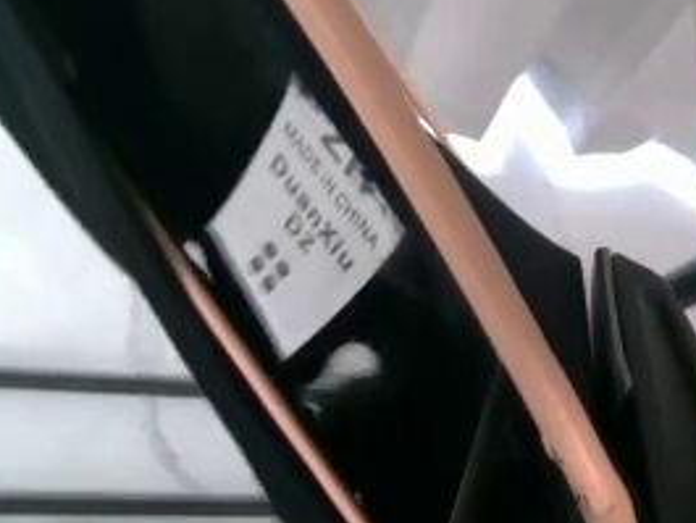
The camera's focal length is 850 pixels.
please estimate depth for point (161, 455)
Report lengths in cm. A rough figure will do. 106 centimetres
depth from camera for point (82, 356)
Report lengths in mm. 1077 millimetres
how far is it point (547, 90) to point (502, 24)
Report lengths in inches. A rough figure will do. 8 inches
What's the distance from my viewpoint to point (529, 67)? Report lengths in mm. 1051 millimetres
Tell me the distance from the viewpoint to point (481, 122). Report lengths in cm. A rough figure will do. 117 centimetres
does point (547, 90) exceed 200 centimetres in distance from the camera nope
